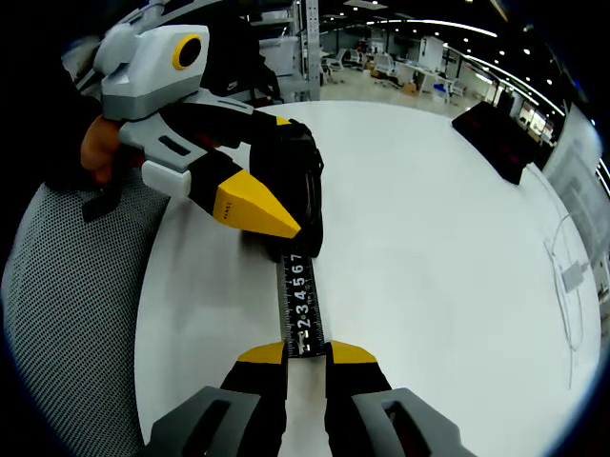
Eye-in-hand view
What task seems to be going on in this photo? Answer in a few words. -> Pulling out a tape measure
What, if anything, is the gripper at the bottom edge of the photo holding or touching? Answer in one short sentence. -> It is gripping the end of a dark strip marked with white numbers.
Guess how far pixel <365, 233> is from the lens. [centimeters] Leave out the unit. -> 18.4
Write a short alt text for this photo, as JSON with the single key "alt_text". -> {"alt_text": "Two yellow-tipped grippers handling a black tape measure over a white table, with an office in the background"}
